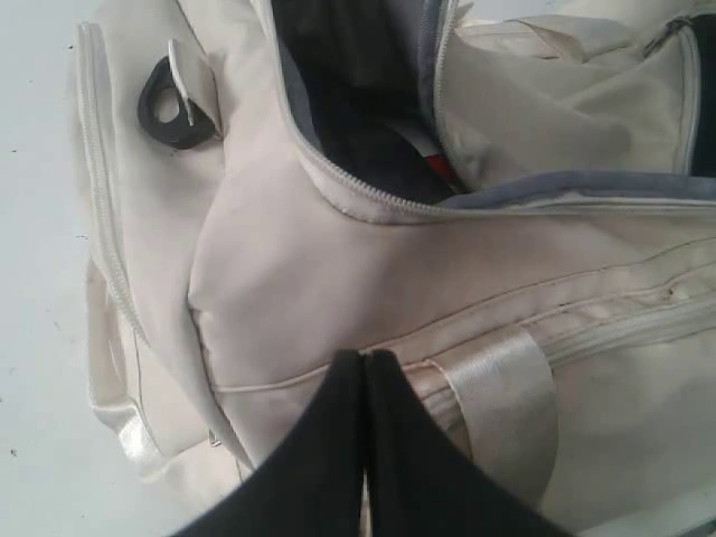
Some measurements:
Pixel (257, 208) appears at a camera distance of 168mm.
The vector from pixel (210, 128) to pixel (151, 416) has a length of 165mm.
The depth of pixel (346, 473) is 73mm.
